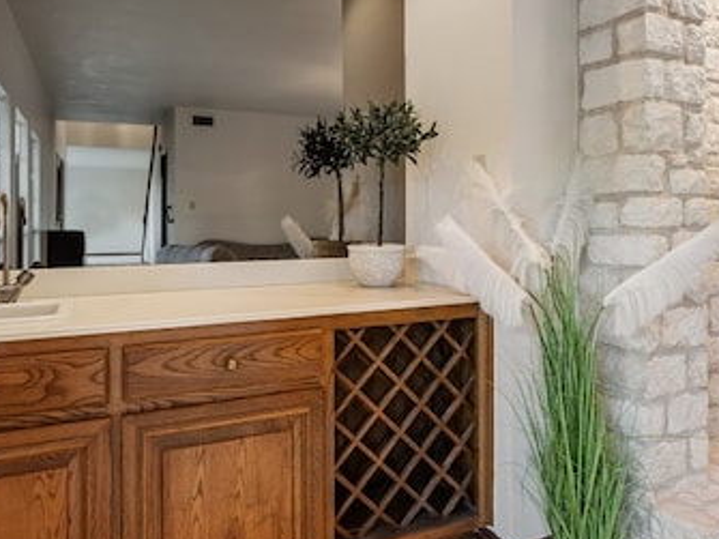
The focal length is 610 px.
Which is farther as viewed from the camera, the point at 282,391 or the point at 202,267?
the point at 202,267

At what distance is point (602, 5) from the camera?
203 cm

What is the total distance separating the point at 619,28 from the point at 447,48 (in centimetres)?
65

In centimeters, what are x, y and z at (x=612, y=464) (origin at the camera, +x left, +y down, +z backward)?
(-79, 60, -197)

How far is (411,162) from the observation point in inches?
103

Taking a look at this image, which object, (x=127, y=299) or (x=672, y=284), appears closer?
(x=672, y=284)

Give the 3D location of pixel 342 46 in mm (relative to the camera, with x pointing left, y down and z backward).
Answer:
(75, -982, -2571)

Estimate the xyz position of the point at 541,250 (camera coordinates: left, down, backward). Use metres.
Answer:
(-0.58, -0.07, -1.94)

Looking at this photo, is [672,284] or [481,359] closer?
[672,284]

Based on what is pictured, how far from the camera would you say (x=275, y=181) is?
249 cm

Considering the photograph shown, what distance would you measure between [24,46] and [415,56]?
1.52 metres

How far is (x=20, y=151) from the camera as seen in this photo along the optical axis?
82.6 inches

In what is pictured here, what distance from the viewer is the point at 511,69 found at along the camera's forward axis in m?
2.05

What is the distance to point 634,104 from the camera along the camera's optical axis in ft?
6.38

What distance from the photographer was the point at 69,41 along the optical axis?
83.8 inches

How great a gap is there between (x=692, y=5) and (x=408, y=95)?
1.10 metres

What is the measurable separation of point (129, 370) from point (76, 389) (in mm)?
138

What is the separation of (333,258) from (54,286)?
1.10 m

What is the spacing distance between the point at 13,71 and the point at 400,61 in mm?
1525

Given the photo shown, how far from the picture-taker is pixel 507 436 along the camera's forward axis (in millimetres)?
2223

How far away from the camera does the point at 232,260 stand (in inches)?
96.6
